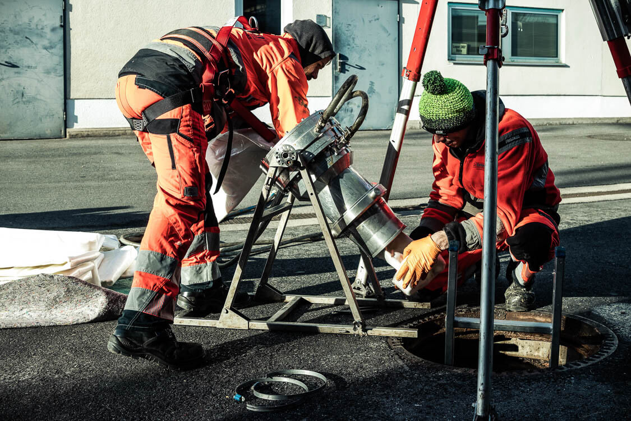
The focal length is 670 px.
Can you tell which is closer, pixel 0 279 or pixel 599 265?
pixel 0 279

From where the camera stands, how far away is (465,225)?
3.26 metres

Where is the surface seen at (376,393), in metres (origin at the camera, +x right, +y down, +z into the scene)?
(0.23, 0.70, 2.60)

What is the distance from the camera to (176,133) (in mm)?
2965

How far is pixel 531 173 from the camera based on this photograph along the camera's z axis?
3588mm

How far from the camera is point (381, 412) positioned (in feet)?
7.97

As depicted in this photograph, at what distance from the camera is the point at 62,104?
481 inches

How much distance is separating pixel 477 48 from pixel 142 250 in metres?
13.3

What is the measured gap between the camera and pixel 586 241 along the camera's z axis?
199 inches

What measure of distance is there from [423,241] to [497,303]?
87 centimetres

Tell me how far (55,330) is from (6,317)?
25 centimetres

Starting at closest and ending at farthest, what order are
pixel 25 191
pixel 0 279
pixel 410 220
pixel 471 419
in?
pixel 471 419 < pixel 0 279 < pixel 410 220 < pixel 25 191

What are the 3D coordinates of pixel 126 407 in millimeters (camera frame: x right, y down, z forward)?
(-700, 730, 2492)

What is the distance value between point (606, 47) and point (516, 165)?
14.3 meters

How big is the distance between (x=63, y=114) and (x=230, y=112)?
970 centimetres

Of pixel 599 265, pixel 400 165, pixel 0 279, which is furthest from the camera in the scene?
pixel 400 165

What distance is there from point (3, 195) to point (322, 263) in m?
4.13

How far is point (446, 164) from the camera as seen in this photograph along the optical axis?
13.0ft

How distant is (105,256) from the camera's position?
4191 millimetres

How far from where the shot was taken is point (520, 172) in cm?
328

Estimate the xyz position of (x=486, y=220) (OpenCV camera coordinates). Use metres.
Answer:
(0.47, 0.03, 1.87)

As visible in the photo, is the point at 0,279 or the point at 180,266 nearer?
the point at 180,266

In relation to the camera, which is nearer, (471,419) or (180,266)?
(471,419)
